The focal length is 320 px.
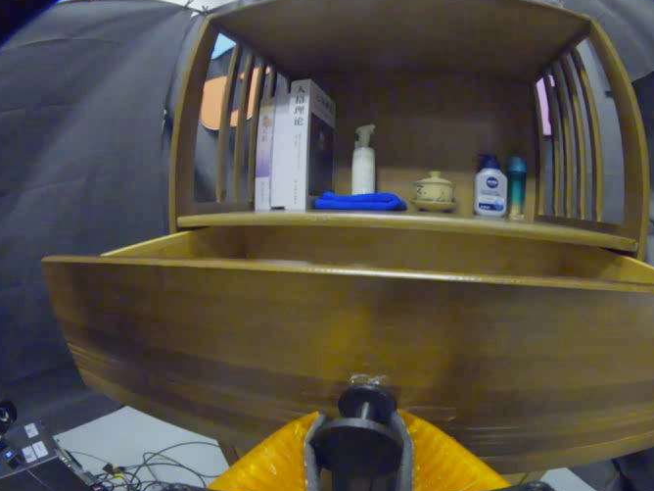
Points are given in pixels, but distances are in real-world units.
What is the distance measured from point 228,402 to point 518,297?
15.5cm

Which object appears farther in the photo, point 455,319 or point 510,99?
point 510,99

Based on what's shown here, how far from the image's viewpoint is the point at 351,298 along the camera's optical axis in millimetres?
123

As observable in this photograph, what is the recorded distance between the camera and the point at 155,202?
110.8 cm

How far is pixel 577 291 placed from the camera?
3.99 inches

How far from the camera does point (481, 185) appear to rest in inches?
21.15

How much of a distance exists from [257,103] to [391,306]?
547 mm

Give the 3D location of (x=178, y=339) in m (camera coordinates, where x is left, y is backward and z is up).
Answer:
(0.080, -0.146, -0.053)

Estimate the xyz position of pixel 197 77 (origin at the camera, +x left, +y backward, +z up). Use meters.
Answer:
(0.190, -0.355, 0.279)

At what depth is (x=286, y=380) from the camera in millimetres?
135

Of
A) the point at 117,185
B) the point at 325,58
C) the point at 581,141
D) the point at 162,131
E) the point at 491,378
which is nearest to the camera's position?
the point at 491,378

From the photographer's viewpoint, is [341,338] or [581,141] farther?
[581,141]

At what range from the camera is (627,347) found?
0.313 feet

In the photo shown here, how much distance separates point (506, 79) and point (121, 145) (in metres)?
1.223

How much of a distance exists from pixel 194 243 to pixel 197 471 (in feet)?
2.830

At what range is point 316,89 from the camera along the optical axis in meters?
0.513

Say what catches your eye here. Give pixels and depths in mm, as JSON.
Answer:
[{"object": "countertop stand books", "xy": [296, 146], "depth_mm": 504}, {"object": "white spray bottle", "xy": [364, 161], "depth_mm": 584}, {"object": "folded blue cloth", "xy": [359, 201], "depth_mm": 507}, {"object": "small ceramic pot", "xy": [433, 191], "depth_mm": 527}, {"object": "wooden drawer", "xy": [403, 342], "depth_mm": 121}]

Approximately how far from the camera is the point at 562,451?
0.105 metres
